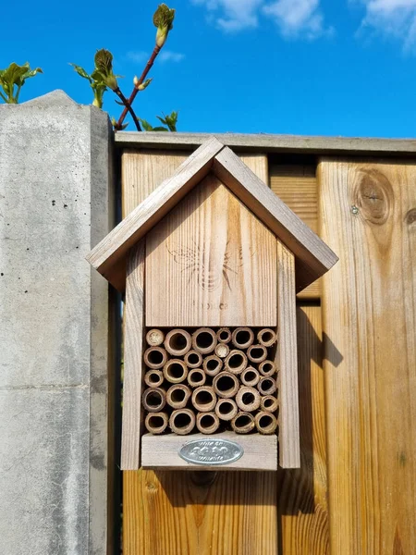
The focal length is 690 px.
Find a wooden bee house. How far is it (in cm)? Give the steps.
Location: (211, 318)
Endpoints: (211, 465), (214, 138)
Size in pixels = √((214 − 211)² + (465 − 138)²) = 327 px
Physical size ≈ 25.4 cm
Distance from the camera = focal length × physical size ÷ size in pixels = 690 × 25.4 ÷ 327 = 53.6 cm
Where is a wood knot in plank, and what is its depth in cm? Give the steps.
Location: (373, 196)
Endpoints: (368, 169), (380, 225)
Size in pixels = √((380 − 368)² + (225 − 169)²) = 57 px
Physical size ≈ 5.3 cm
Distance from the camera = focal length × physical size ÷ size in pixels = 690 × 5.3 ÷ 57 = 64.2 cm
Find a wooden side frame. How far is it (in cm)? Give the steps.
Location: (132, 357)
Endpoints: (130, 468), (138, 242)
Size in pixels = √((138 − 130)² + (468 − 242)²) = 226 px
Physical size ≈ 17.2 cm
Distance from the camera = focal length × physical size ÷ size in pixels = 690 × 17.2 ÷ 226 = 52.5 cm
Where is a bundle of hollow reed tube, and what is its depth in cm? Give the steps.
Location: (211, 380)
Endpoints: (144, 381), (275, 379)
Size in pixels = √((275 − 144)² + (381 − 379)²) = 131 px
Physical size ≈ 10.1 cm
Distance from the camera = focal length × physical size ÷ size in pixels = 690 × 10.1 ÷ 131 = 53.2 cm
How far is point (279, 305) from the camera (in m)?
0.535
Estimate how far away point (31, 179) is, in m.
0.592
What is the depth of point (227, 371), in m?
0.527
